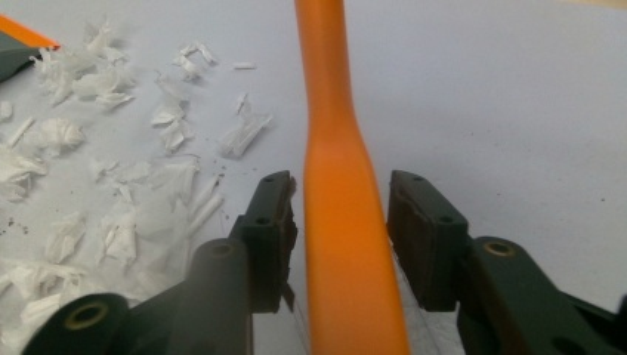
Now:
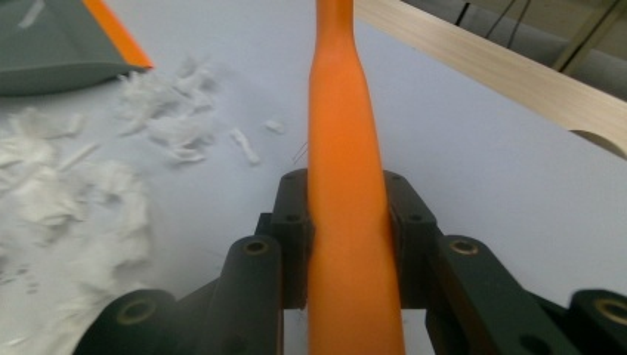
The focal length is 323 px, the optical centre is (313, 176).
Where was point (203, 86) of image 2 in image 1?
[112, 45]
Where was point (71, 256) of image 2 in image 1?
[47, 199]
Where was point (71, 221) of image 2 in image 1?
[35, 176]
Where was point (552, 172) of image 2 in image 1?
[422, 14]
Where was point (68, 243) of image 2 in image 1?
[41, 192]
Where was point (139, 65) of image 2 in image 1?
[44, 46]
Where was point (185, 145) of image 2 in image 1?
[112, 90]
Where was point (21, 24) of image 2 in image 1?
out of view
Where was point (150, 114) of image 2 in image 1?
[72, 79]
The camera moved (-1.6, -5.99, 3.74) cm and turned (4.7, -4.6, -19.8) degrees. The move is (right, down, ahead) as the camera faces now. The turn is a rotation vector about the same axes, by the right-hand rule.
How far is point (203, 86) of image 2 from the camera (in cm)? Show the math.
In image 1: (112, 45)
Lens distortion: small
Corrected for the turn = (112, 45) rotated by (-4.7, 4.6, 19.8) degrees = (199, 28)
Disparity in y = 28 - 86 = -58 px
Pixels from centre = 28 - 176 = -148 px
Depth = (focal length * move down - pixels from centre * move ahead) / disparity = (323 * (-5.99) - (-148) * 3.74) / (-58) = (-1934.77 - (-553.52)) / (-58) = -1381.25 / (-58) = 23.8 cm
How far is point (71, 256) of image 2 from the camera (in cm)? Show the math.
In image 1: (47, 199)
Lens distortion: small
Corrected for the turn = (47, 199) rotated by (-4.7, 4.6, 19.8) degrees = (91, 141)
Disparity in y = 141 - 256 = -115 px
Pixels from centre = 141 - 176 = -35 px
Depth = (focal length * move down - pixels from centre * move ahead) / disparity = (323 * (-5.99) - (-35) * 3.74) / (-115) = (-1934.77 - (-130.9)) / (-115) = -1803.87 / (-115) = 15.7 cm
